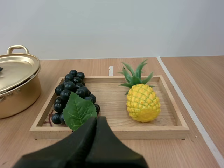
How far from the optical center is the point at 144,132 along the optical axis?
0.724 ft

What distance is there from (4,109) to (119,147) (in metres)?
0.286

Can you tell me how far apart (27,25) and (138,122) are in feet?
1.425

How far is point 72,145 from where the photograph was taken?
0.209 ft

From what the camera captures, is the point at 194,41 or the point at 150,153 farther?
the point at 194,41

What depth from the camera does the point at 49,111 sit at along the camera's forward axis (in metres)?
0.275

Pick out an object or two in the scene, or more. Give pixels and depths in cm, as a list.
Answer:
- round golden metal pot (17, 98): 26.2 cm

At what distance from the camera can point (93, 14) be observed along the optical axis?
39.6cm

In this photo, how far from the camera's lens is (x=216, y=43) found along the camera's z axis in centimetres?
44.7

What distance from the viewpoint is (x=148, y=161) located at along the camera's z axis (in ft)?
0.661

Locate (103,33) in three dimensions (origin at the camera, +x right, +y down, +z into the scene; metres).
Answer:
(-0.029, -0.164, 0.432)

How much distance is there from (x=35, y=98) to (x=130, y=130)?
0.228 meters

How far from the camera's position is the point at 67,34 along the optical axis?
433 mm

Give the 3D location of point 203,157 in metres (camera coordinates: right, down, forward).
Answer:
(0.138, 0.110, 0.204)

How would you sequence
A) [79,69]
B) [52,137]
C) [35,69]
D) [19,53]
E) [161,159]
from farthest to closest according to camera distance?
[79,69] > [19,53] > [35,69] > [52,137] > [161,159]

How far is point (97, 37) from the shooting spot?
440 millimetres

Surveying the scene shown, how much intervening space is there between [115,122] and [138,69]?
0.120 m

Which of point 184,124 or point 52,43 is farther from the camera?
point 52,43
